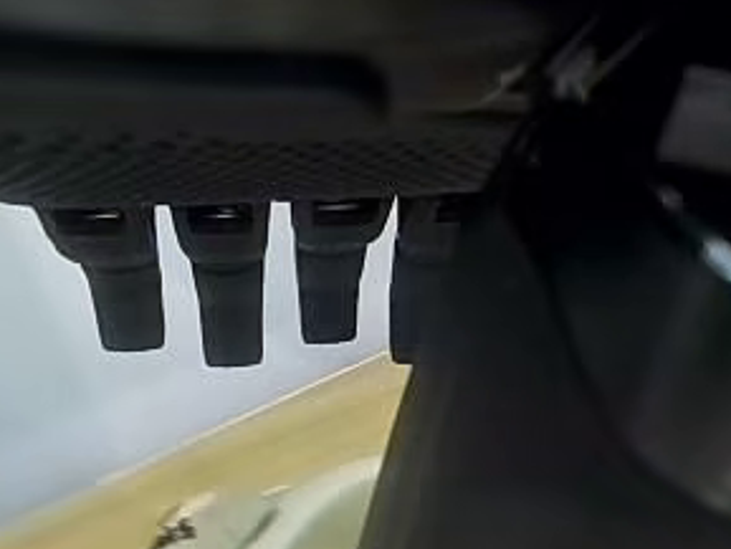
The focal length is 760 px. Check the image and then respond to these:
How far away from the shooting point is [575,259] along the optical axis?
6.1cm

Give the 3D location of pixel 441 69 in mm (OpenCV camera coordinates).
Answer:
(6, -16, 61)

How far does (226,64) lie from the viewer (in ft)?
0.191

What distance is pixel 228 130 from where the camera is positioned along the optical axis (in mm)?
67

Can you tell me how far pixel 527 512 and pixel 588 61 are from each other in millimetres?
36

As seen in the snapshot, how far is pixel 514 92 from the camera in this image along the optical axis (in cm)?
6.4

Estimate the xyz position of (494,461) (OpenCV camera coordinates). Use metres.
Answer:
(0.011, 0.016, 0.066)

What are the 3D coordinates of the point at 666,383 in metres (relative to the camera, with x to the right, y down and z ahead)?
(0.021, 0.008, 0.056)

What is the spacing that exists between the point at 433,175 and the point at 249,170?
2.0 cm

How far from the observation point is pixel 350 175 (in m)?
0.083

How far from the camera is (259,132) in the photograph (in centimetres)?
6.8

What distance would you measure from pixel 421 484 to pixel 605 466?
2.0cm

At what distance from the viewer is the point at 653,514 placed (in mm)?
59

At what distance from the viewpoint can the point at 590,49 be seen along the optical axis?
0.199ft

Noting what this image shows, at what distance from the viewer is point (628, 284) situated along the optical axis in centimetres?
5.7

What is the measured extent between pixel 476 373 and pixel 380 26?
30mm
